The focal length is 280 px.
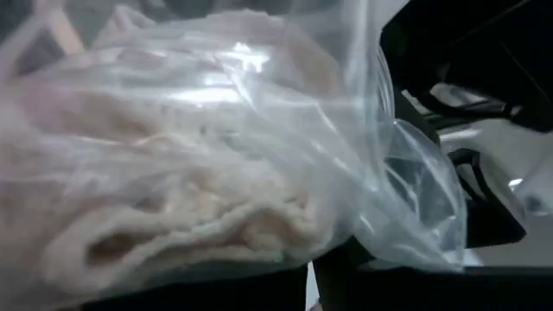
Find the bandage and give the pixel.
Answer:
(173, 215)

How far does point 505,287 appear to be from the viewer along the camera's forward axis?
0.035 metres

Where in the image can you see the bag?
(260, 112)
